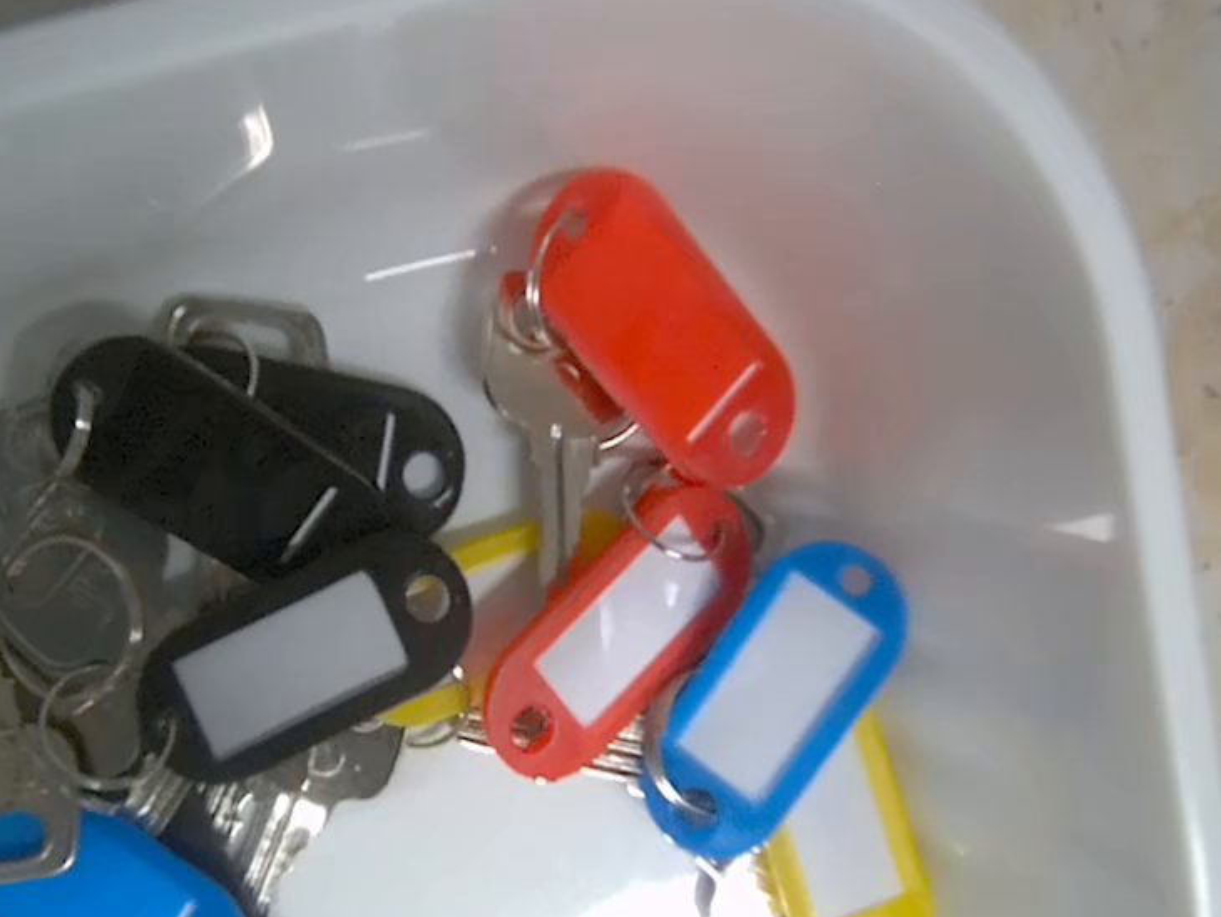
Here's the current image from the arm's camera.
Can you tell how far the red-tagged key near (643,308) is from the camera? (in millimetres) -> About 152 millimetres.
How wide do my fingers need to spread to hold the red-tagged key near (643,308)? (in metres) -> Looks like 0.021 metres.
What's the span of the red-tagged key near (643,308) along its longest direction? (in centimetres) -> That's around 4.7 centimetres.
